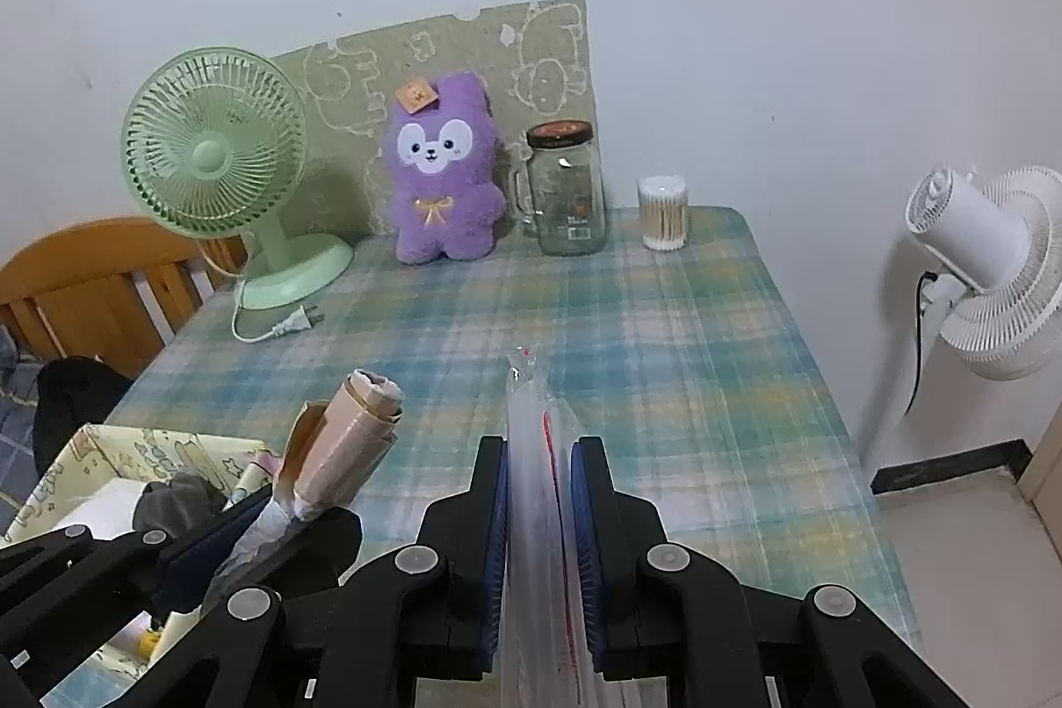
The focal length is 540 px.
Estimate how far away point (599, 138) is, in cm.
65.2
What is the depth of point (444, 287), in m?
0.589
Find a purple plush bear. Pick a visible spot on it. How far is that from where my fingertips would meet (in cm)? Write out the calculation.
Where the fingertips would meet: pixel (542, 467), depth ~ 12.9 cm
Purple plush bear: pixel (442, 151), depth ~ 59.0 cm
Ahead = object depth - fingertip depth = 59.0 - 12.9 = 46.1 cm
Right of the fingertips ~ -10.9 cm
Down from the fingertips ~ -22.6 cm
Total distance = sqrt(ahead**2 + right**2 + down**2) = sqrt(46.1**2 + (-10.9)**2 + (-22.6)**2) = 52.5 cm
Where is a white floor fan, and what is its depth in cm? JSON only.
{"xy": [1003, 302], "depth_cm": 47.0}
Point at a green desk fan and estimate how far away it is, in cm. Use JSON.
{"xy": [217, 127], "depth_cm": 46.2}
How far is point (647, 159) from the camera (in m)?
0.661
